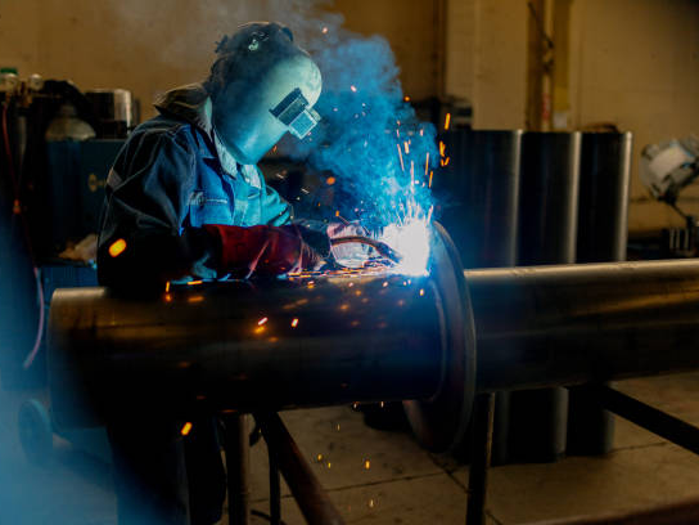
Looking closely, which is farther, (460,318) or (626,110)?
(626,110)

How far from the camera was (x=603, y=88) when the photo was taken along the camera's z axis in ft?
22.1

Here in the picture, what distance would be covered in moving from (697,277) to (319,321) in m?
0.89

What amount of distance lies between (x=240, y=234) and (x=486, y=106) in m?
5.34

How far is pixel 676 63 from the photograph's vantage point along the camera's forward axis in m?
6.97

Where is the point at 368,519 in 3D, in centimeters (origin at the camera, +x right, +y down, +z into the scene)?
(8, 110, 263)

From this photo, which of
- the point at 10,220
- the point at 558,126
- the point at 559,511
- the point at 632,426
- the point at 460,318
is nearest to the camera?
the point at 460,318

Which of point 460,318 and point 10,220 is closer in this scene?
point 460,318

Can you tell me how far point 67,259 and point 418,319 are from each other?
3.34 metres

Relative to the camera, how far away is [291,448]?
1.13 m

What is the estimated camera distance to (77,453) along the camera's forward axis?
3263mm

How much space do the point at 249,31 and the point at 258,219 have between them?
0.72 meters

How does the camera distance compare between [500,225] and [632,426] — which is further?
[632,426]

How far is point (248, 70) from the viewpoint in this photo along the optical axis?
1.84 m

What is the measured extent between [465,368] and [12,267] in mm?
4139

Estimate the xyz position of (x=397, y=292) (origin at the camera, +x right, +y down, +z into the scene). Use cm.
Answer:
(10, 6, 126)

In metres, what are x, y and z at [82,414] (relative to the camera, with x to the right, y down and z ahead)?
(-0.52, 0.30, 1.20)

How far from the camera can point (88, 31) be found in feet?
17.2

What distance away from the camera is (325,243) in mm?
1583

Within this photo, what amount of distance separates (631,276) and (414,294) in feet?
1.70

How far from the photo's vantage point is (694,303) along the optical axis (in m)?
1.37

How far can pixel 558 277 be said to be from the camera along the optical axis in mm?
1344

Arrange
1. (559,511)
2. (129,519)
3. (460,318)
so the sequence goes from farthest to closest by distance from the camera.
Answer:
(559,511) → (129,519) → (460,318)
